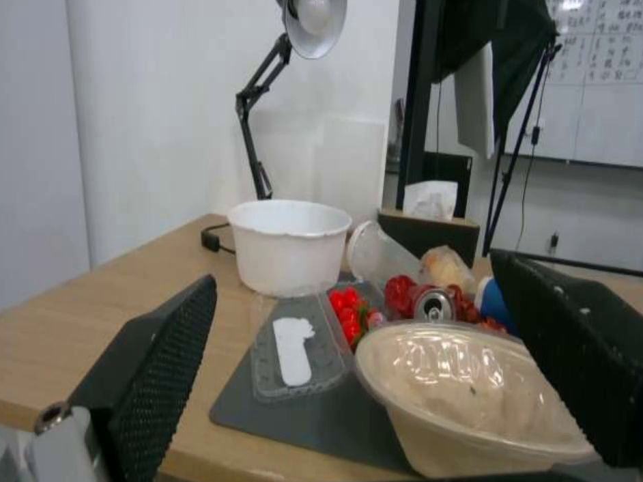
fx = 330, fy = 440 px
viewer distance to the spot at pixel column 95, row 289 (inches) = 19.9
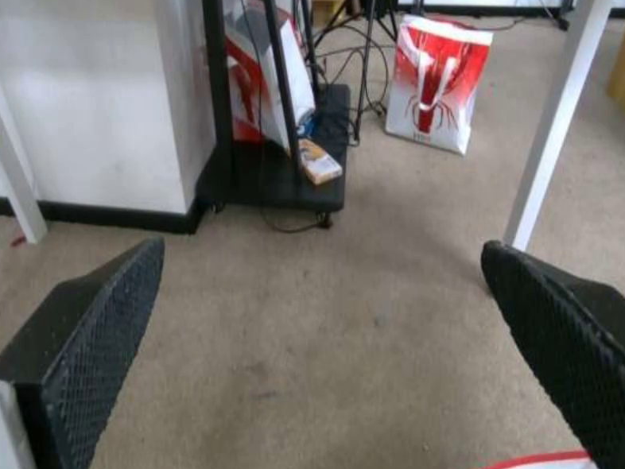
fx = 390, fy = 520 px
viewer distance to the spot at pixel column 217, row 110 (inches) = 38.9
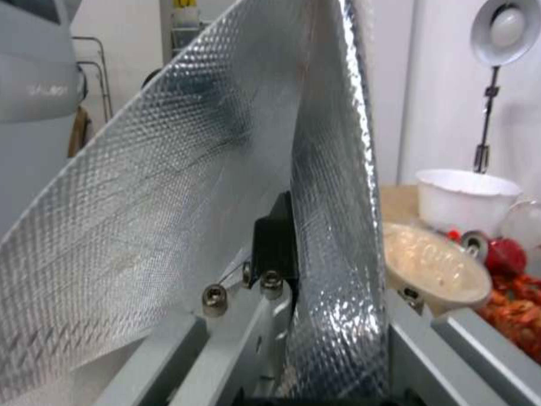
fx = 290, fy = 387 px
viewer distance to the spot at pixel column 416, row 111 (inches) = 51.0
